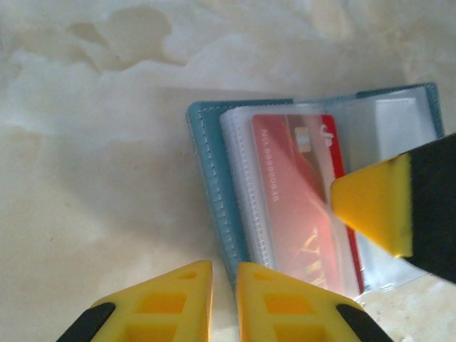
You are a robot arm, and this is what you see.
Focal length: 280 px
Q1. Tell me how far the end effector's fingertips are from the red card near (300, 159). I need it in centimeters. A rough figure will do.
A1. Approximately 5 cm.

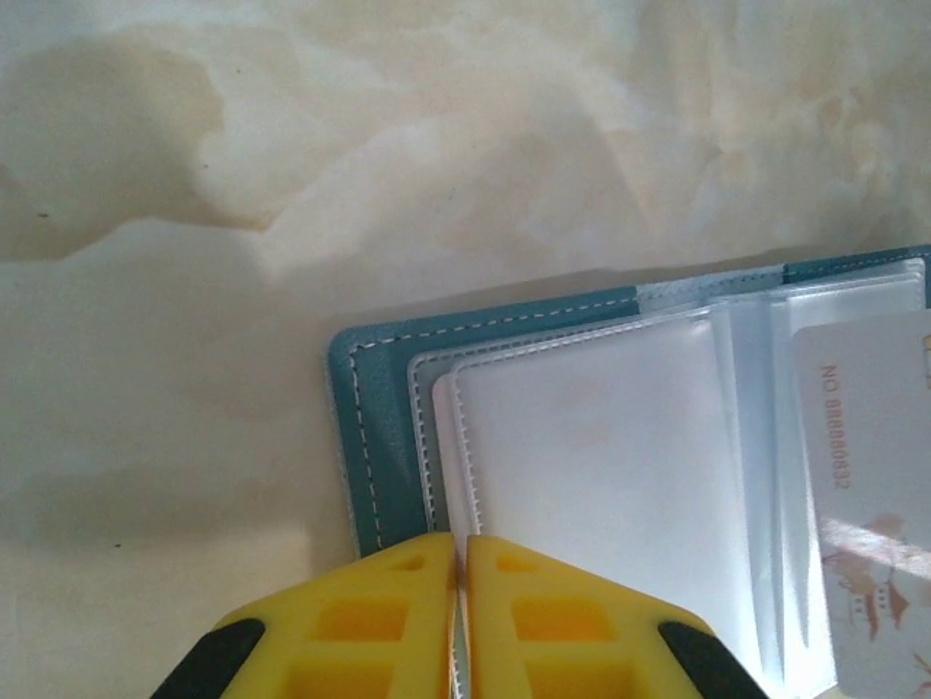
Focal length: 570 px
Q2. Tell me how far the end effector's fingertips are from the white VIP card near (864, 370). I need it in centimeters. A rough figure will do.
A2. Approximately 9 cm.

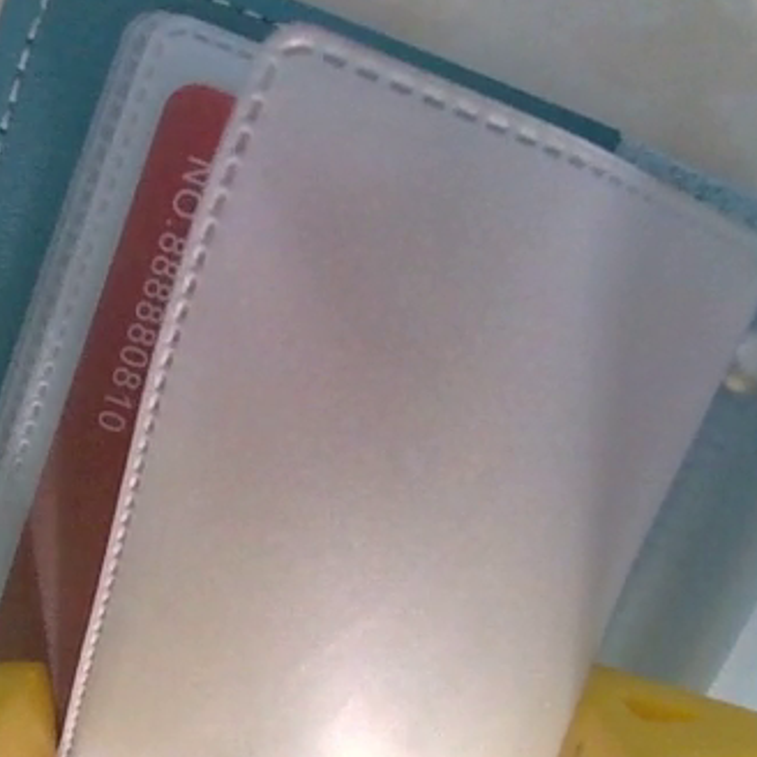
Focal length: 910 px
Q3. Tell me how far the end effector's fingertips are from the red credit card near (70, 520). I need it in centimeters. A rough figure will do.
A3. Approximately 3 cm.

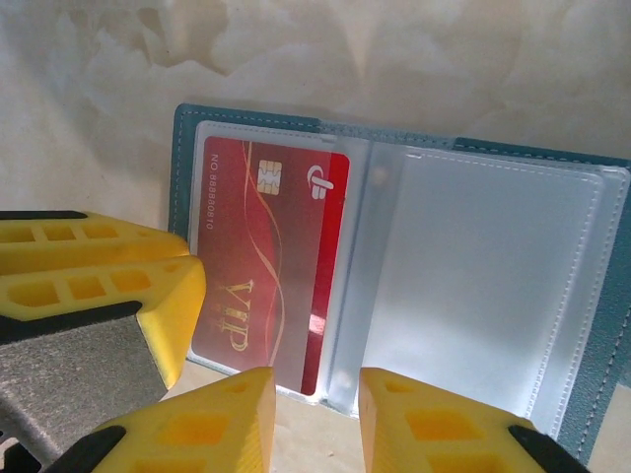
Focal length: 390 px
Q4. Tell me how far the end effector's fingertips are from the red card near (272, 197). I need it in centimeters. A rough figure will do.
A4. Approximately 6 cm.

